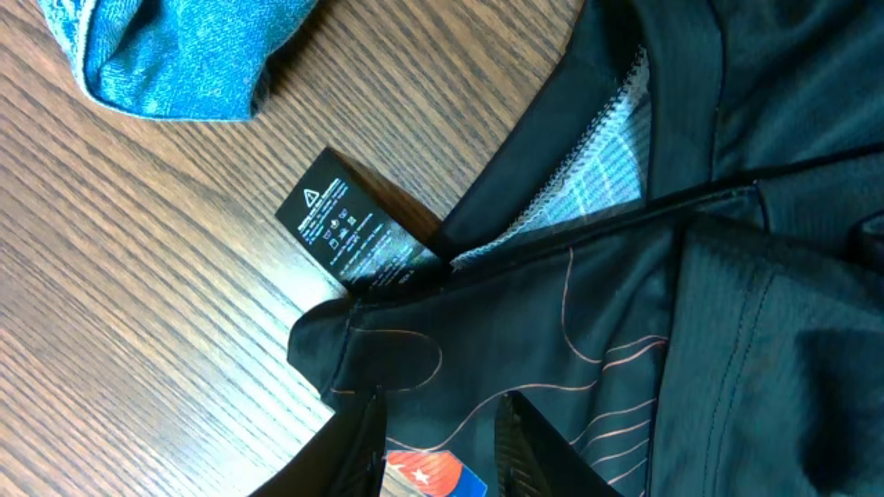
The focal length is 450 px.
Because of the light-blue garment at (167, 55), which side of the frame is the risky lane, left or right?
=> left
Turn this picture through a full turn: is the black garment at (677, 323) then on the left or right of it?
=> right
